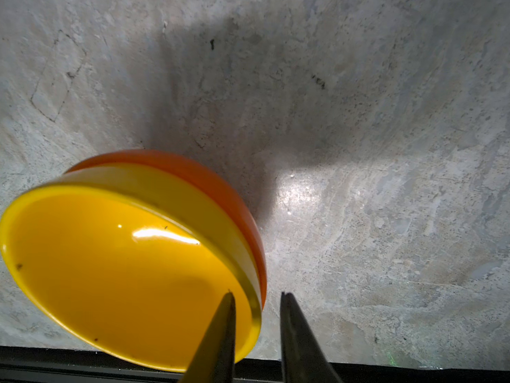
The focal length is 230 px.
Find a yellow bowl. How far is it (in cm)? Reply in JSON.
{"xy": [127, 255], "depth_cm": 13.5}
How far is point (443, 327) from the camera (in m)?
0.170
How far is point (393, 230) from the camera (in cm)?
14.7
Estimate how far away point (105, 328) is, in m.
0.125
